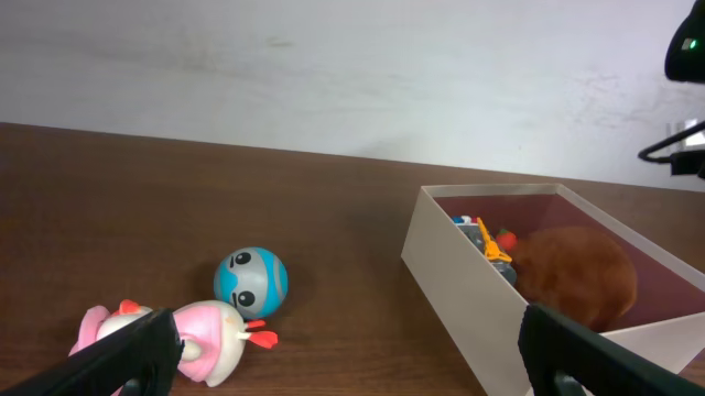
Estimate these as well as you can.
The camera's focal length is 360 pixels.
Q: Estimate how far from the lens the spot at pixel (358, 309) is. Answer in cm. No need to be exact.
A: I'd say 33 cm.
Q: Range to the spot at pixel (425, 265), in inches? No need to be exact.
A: That's 14 in.
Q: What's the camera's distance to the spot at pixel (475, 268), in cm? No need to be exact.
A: The depth is 28 cm.
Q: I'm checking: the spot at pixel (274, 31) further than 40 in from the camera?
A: No.
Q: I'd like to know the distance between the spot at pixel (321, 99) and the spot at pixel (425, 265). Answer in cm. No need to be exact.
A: Around 34 cm.
